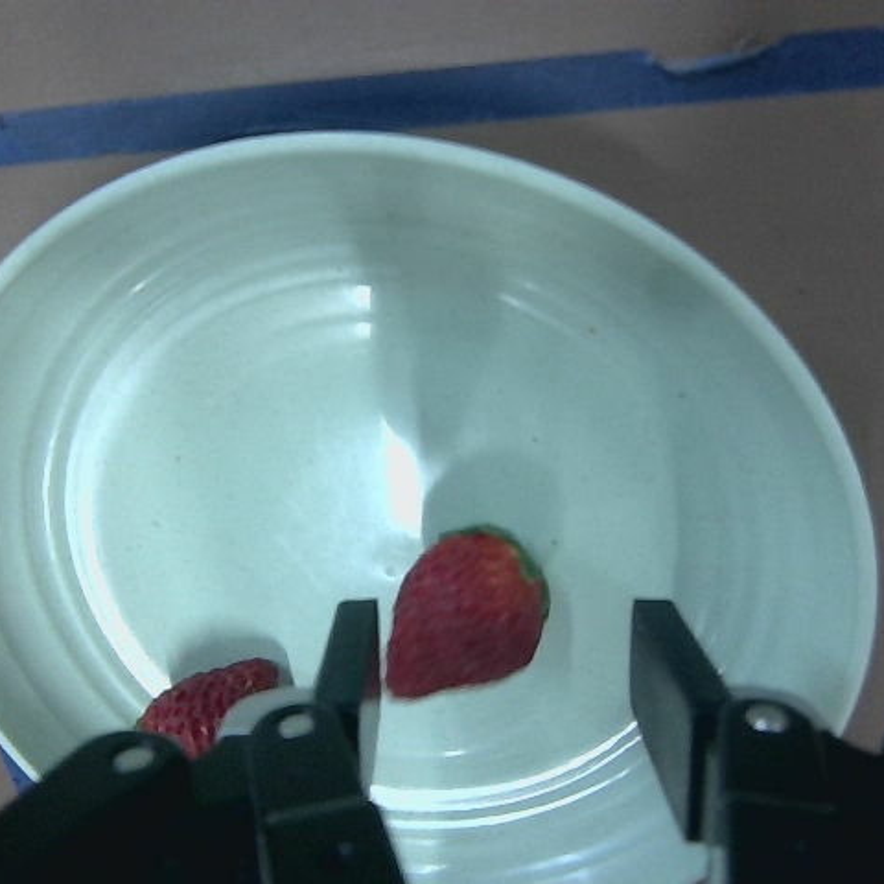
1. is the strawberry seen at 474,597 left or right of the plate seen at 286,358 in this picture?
right
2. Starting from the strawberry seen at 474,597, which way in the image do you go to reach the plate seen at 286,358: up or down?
up
